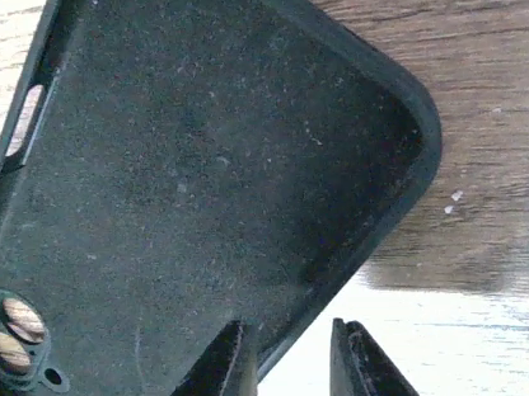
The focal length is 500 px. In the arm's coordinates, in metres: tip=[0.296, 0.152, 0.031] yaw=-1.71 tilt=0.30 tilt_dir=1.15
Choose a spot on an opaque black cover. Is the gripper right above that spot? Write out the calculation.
Opaque black cover: at (224, 150)
Going straight down, the gripper lands at: (309, 313)
Error right in the picture ≈ -0.018 m
Error up in the picture ≈ 0.036 m
Picture right, in the arm's axes = (cos(yaw), sin(yaw)) = (cos(-1.71), sin(-1.71)) = (-0.139, -0.990)
Picture up, in the arm's axes = (-sin(yaw), cos(yaw)) = (0.990, -0.139)
Move = error right × picture right + error up × picture up = -0.018 × (-0.139, -0.990) + 0.036 × (0.990, -0.139) = (0.038, 0.013) m
Goal = tip + move = (0.296, 0.152) + (0.038, 0.013) = (0.334, 0.165) m
Distance to move = √(0.038² + 0.013²) = 0.040 m
Lined up (within 0.02 m)? 0.040 ≥ 0.02, so no
